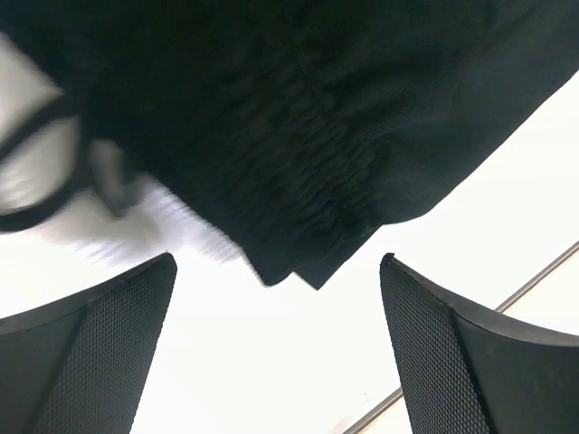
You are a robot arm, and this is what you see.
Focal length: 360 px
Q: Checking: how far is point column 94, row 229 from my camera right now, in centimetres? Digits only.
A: 14.3
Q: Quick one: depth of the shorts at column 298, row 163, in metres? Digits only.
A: 0.157
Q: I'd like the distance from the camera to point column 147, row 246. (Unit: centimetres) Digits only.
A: 15.8
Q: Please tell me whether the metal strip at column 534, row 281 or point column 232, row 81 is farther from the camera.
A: metal strip at column 534, row 281
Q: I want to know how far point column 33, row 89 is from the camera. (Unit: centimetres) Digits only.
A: 11.1
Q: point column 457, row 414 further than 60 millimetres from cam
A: Yep.
